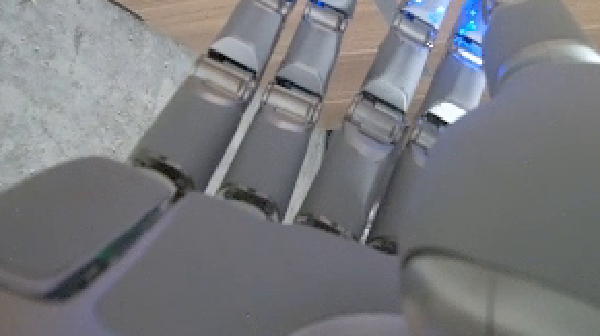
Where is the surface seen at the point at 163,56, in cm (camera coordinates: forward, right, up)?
(45.8, -12.9, 10.2)

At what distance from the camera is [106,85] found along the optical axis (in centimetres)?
39.8

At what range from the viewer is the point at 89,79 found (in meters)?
0.38

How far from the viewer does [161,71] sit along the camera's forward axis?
456mm

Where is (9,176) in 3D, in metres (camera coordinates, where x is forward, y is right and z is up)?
(0.329, -0.186, -0.003)

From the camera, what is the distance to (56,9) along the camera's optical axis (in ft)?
1.16

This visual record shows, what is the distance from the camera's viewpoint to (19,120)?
1.092ft

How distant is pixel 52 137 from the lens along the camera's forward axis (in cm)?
35.5

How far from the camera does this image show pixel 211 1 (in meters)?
0.38

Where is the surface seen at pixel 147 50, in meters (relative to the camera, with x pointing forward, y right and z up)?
(0.439, -0.138, 0.103)

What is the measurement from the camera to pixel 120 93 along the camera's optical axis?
1.350 ft

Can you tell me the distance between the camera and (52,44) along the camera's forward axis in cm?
35.2
